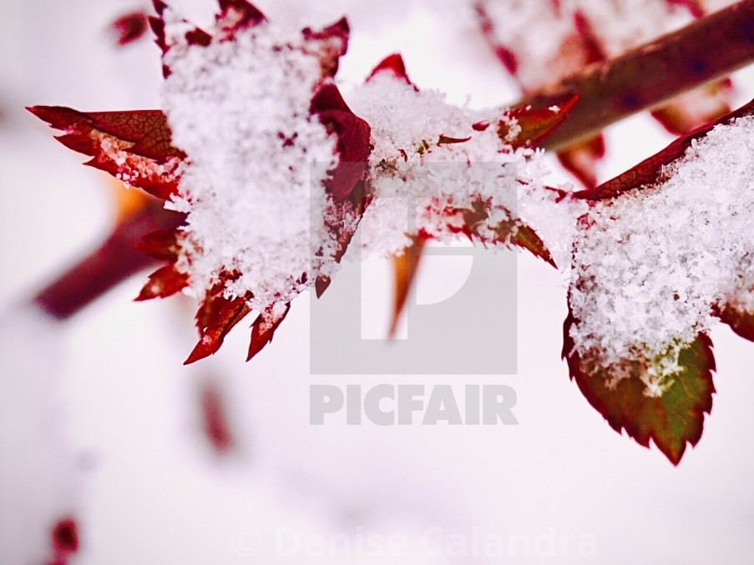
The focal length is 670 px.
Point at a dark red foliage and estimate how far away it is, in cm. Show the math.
Pixel: (650, 410)
Endpoints: (570, 375), (709, 411)
Size in pixels = √((709 - 570)² + (411 - 375)²) = 144 px
Physical size ≈ 1.2 cm
Distance = focal length · physical size / size in pixels = 670 · 1.2 / 144 = 5.6 cm
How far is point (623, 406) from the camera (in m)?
0.057
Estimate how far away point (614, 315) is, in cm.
5.5
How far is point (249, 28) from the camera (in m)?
0.045
